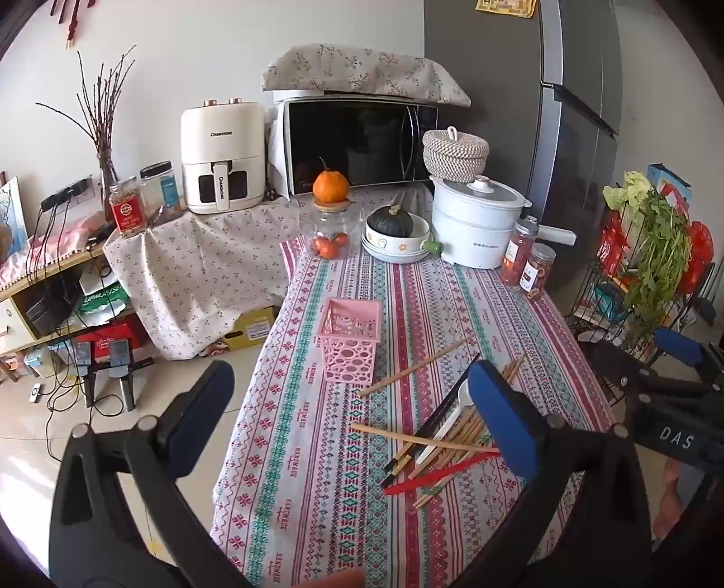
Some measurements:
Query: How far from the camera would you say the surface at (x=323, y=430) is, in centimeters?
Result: About 31.9 centimeters.
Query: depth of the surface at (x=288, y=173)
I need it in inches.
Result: About 25.4 inches.
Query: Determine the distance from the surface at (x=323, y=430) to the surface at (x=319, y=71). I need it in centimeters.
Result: About 68.5 centimeters.
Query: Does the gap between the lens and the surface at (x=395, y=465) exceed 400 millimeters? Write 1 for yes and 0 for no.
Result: 0
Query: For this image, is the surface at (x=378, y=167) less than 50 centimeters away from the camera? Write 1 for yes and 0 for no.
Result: 0
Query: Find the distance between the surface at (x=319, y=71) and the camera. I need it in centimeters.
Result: About 48.6 centimeters.
